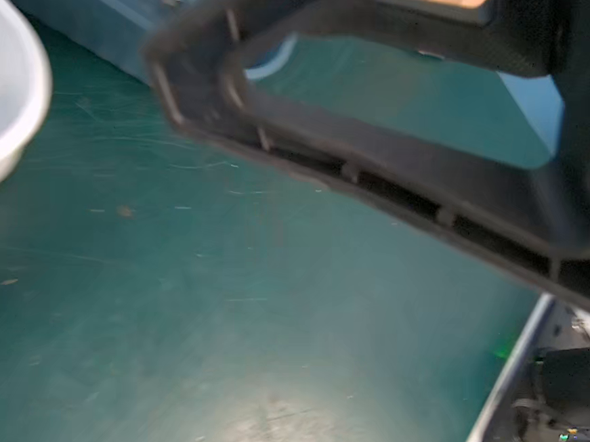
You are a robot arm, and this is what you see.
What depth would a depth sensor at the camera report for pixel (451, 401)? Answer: 361mm
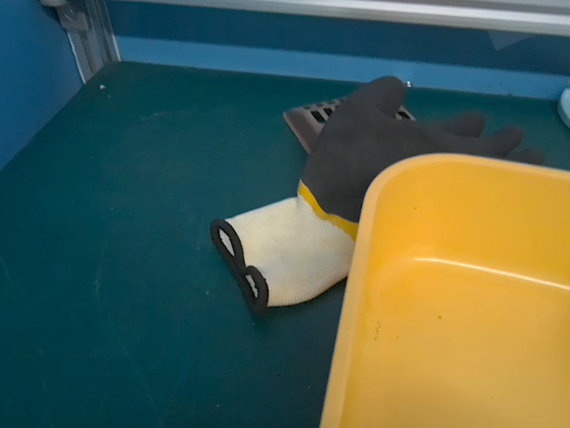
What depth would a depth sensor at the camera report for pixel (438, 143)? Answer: 269mm
